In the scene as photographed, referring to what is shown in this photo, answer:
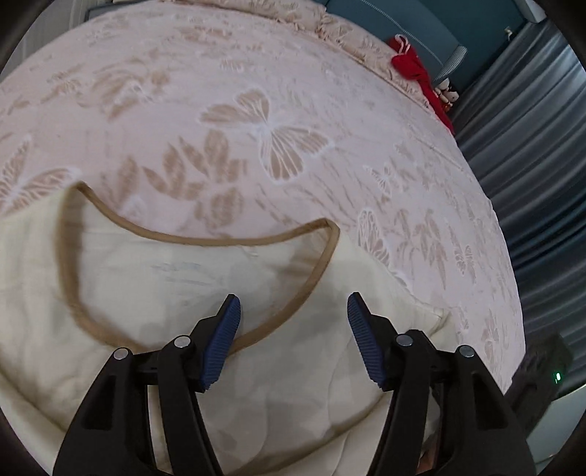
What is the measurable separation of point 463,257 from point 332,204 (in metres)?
0.303

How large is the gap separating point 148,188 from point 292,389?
164mm

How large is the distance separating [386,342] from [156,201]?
16.0cm

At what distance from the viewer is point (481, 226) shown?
1.623 feet

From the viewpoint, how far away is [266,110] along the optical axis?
0.781 ft

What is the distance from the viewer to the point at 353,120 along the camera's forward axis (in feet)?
1.086

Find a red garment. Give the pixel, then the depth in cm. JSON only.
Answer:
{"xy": [410, 66], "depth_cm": 75.9}

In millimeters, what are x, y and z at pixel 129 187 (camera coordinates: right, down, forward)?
(-120, -37, 130)

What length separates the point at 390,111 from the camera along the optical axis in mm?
500

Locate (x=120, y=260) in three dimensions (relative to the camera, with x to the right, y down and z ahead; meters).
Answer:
(-0.107, 0.014, 0.110)

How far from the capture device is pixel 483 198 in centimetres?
71.2

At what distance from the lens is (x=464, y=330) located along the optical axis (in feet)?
0.773

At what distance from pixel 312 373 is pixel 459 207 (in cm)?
52.7

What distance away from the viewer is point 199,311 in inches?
4.69

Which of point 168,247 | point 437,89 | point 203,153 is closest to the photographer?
point 168,247

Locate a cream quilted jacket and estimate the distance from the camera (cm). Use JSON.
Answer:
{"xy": [154, 293], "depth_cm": 11.3}

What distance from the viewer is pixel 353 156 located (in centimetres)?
27.2

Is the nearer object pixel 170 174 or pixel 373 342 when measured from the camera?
pixel 373 342
